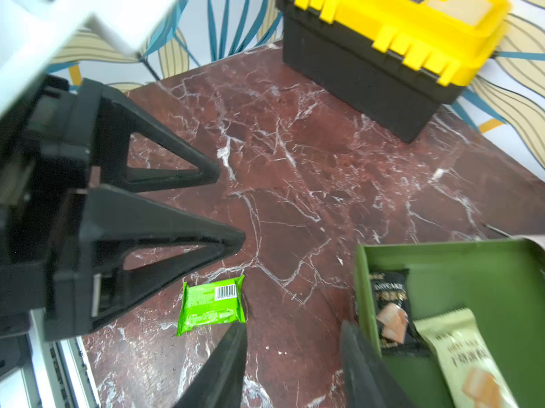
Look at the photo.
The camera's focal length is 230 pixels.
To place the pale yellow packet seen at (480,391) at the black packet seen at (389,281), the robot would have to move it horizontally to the left in the image.
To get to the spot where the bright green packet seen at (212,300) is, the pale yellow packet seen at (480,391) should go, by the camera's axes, 9.9 inches to the left, 1.6 inches up and 3.1 inches forward.
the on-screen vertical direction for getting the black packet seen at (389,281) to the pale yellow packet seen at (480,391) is down
